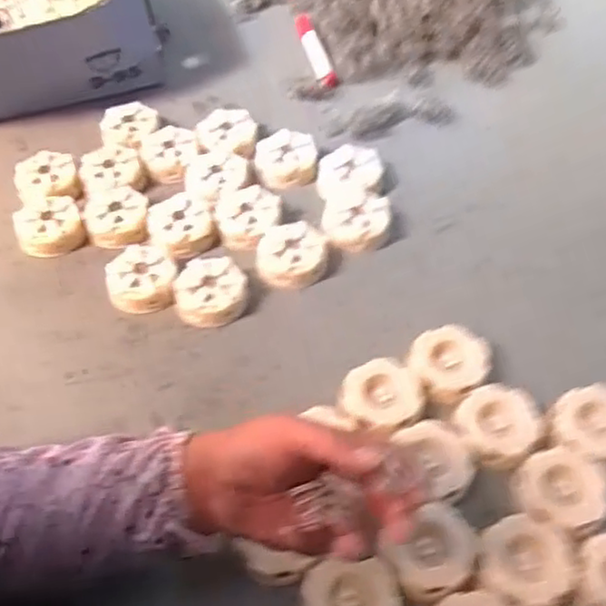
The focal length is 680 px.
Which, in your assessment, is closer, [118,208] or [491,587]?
[491,587]

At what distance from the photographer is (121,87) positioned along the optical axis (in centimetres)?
79.8

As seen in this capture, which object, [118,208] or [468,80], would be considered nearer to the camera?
[118,208]

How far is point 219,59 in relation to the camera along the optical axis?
0.855 metres

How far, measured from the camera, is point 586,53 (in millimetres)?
853

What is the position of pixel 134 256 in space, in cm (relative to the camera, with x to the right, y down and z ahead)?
(-15.4, -4.2, 61.6)

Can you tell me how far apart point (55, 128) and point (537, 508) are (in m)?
0.614

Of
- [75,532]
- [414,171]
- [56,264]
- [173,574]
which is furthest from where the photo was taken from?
[414,171]

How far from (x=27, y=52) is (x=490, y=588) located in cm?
64.9

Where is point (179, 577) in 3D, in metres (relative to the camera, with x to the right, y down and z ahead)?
(-0.085, 0.189, 0.455)

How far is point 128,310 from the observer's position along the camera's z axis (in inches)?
23.67

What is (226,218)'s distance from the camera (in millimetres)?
652

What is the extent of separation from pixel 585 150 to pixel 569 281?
0.553 feet

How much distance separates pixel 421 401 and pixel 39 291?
36.1 cm

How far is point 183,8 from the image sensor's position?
32.95 inches

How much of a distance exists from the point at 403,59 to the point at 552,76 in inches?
6.81

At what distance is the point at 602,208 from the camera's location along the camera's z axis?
0.681m

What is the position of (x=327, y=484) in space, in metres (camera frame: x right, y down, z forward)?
(0.014, 0.105, 0.389)

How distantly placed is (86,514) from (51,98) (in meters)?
0.521

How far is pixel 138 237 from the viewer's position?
2.114ft

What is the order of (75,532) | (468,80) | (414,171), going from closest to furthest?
(75,532) < (414,171) < (468,80)

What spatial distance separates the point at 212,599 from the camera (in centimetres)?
45.2

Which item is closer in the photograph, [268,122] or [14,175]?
[14,175]
